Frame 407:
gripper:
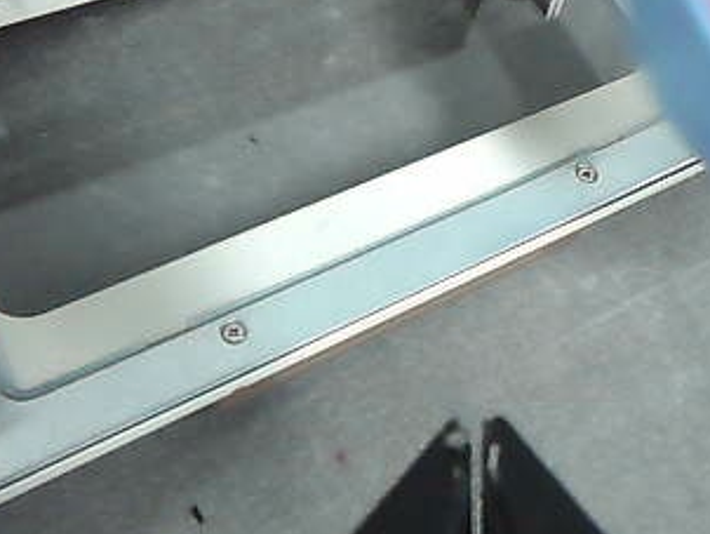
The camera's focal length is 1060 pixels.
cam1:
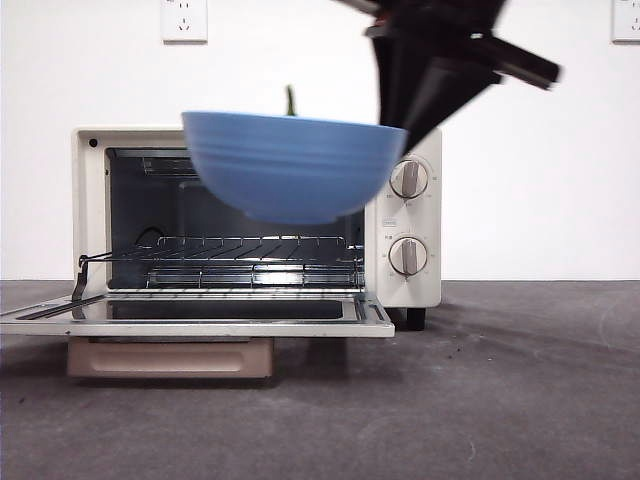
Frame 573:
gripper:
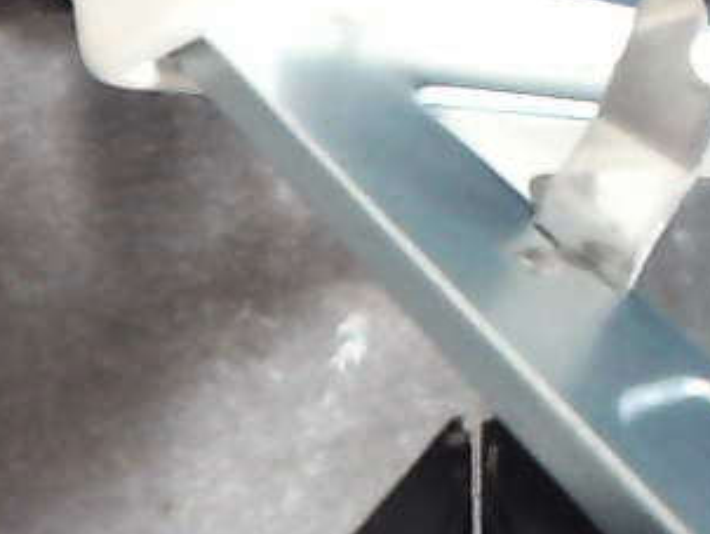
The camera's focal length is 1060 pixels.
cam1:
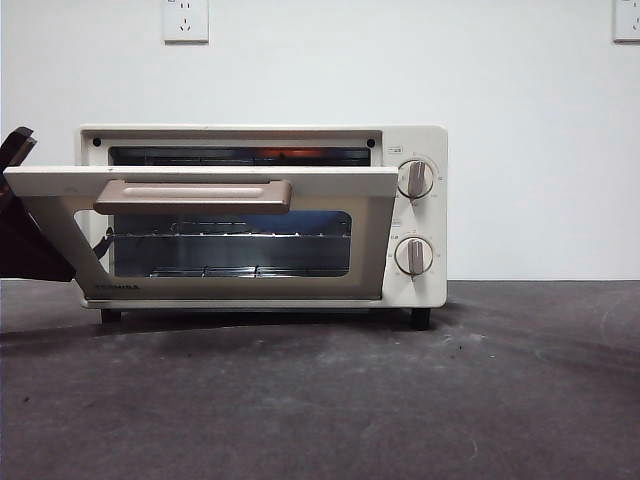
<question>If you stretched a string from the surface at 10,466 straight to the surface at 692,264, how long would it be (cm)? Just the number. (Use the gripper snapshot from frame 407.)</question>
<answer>23.2</answer>
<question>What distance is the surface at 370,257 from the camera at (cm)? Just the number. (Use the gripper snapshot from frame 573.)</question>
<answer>10.7</answer>
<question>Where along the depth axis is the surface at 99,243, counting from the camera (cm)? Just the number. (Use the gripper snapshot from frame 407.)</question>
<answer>33.9</answer>
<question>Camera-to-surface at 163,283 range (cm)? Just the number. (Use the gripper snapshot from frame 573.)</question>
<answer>17.8</answer>
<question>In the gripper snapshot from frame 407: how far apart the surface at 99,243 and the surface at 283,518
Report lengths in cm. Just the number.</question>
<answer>10.1</answer>
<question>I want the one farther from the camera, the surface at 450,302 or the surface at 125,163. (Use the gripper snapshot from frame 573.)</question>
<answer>surface at 125,163</answer>
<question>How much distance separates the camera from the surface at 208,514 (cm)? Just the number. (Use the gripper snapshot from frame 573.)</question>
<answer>17.7</answer>
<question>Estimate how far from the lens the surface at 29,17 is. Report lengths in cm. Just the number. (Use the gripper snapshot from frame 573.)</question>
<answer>17.1</answer>
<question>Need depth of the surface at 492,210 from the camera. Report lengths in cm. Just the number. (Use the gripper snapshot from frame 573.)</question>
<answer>12.2</answer>
